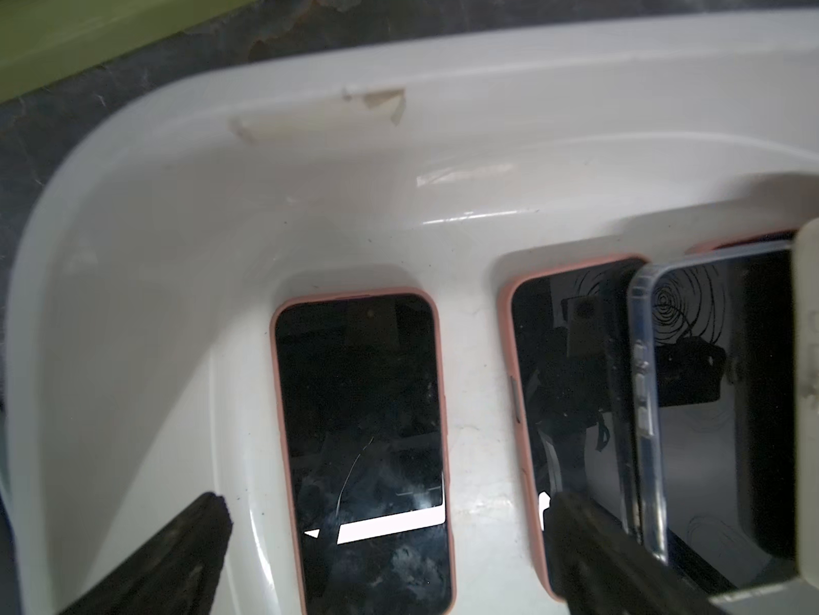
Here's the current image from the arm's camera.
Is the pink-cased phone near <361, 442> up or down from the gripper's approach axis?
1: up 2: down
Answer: 2: down
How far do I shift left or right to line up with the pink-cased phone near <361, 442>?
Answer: Left 12 millimetres.
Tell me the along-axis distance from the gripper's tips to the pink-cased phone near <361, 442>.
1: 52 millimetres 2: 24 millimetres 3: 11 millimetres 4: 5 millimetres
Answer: 1: 52 millimetres
